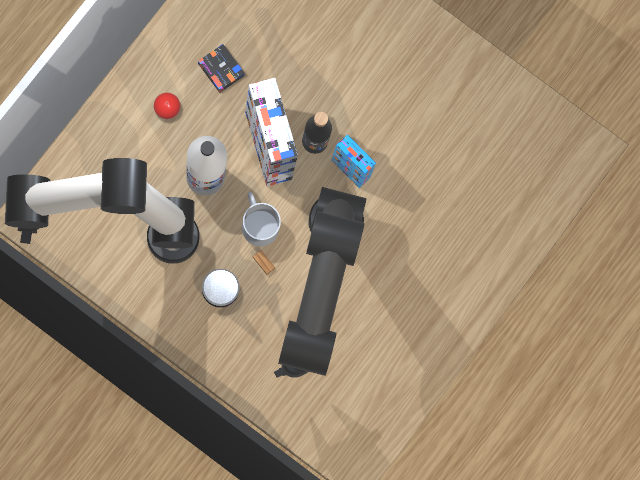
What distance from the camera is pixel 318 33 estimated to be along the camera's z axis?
5.57 metres

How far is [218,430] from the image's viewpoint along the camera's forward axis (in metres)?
5.29

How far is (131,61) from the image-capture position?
5.53 m

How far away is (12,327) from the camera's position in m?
6.05

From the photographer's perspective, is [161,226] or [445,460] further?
[445,460]

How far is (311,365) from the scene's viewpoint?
5.03m

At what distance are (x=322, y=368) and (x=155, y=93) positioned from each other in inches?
34.21

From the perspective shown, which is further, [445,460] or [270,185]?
[445,460]

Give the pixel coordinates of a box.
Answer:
(271, 132)

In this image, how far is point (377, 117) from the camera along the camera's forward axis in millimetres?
5543

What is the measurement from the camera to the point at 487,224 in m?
5.51

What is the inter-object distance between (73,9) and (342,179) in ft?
3.54

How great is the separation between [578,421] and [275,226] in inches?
43.07

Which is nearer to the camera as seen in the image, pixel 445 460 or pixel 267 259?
pixel 267 259

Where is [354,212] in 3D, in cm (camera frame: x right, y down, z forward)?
(7.7, -6.1, 533.7)

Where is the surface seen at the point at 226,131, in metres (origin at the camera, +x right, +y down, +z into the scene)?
(-0.215, -0.249, 5.515)

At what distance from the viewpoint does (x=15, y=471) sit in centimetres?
598.7

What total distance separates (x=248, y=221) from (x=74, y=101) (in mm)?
673

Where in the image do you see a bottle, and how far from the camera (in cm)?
[317,133], 535.8 cm
